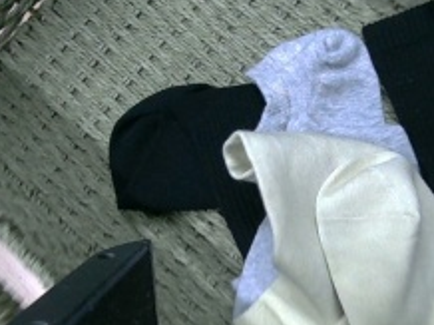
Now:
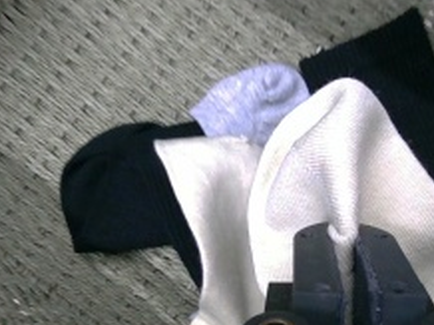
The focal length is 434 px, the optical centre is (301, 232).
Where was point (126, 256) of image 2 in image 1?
[169, 218]
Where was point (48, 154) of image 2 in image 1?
[101, 114]
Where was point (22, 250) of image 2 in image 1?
[67, 208]
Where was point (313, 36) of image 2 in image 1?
[377, 6]
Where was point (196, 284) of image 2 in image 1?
[240, 252]
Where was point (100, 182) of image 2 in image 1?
[150, 141]
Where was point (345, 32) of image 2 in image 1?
[411, 2]
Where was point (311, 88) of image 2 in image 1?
[373, 56]
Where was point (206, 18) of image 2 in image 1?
out of view
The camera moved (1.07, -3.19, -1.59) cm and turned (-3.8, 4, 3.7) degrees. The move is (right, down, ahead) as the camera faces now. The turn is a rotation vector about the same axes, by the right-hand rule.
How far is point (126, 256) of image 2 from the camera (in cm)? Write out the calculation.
Same point in image 1: (169, 218)
Lens distortion: small
With the camera's turn undone = (169, 218) rotated by (3.8, -4, -3.7) degrees = (133, 198)
Parallax in y = 198 - 256 = -58 px
Pixels from centre = 198 - 232 = -34 px
Depth = (focal length · move down - pixels from centre · move ahead) / parallax = (434 · (-3.19) - (-34) · (-1.59)) / (-58) = (-1384.46 - 54.06) / (-58) = -1438.52 / (-58) = 24.8 cm
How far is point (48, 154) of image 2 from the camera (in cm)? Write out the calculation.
Same point in image 1: (101, 114)
Lens distortion: small
With the camera's turn undone = (101, 114) rotated by (3.8, -4, -3.7) degrees = (50, 93)
Parallax in y = 93 - 154 = -61 px
Pixels from centre = 93 - 232 = -139 px
Depth = (focal length · move down - pixels from centre · move ahead) / parallax = (434 · (-3.19) - (-139) · (-1.59)) / (-61) = (-1384.46 - 221.01) / (-61) = -1605.47 / (-61) = 26.3 cm
